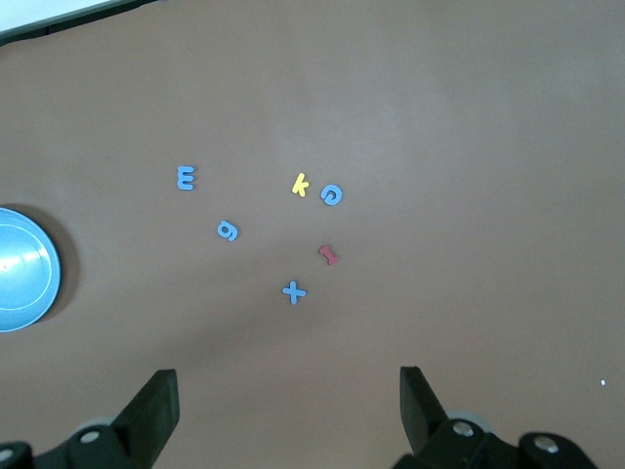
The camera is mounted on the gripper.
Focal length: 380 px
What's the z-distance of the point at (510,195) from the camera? Approximately 61.7 cm
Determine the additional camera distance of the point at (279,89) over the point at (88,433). Approximately 48.5 cm
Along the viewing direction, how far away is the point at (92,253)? Approximately 60.6 cm
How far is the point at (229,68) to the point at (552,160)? Approximately 53.9 cm
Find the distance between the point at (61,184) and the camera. Approximately 59.3 cm
